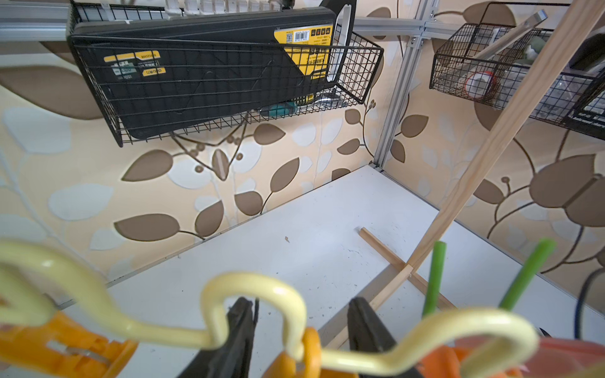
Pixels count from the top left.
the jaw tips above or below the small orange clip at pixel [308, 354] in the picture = above
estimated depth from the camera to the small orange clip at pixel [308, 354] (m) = 0.07
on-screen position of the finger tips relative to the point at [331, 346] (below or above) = above
